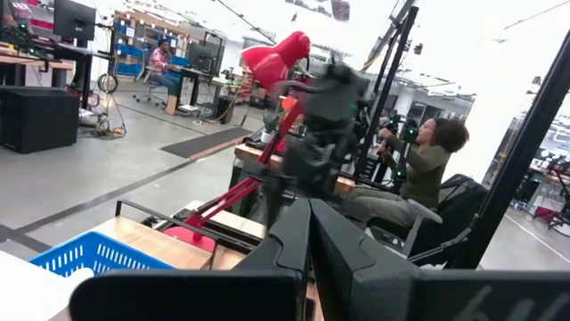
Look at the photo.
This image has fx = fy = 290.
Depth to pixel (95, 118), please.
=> 3.95 metres
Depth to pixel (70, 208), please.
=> 2.19 metres
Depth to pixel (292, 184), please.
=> 0.40 metres
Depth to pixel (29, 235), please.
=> 1.81 metres
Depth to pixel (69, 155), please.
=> 3.02 metres
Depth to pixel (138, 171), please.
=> 3.11 metres
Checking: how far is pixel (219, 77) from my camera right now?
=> 5.34 metres
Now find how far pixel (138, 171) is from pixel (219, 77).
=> 2.82 metres
